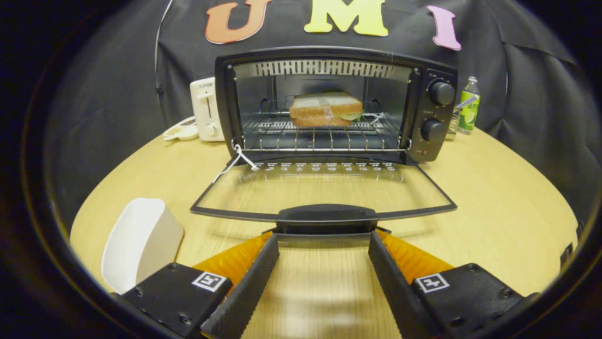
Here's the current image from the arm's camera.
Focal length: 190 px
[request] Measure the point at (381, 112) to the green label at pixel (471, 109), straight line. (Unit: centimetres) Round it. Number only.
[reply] 34
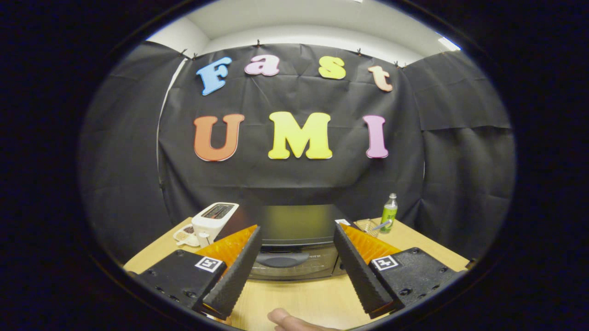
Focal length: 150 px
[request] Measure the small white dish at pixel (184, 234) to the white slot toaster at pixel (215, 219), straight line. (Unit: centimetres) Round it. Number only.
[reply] 26
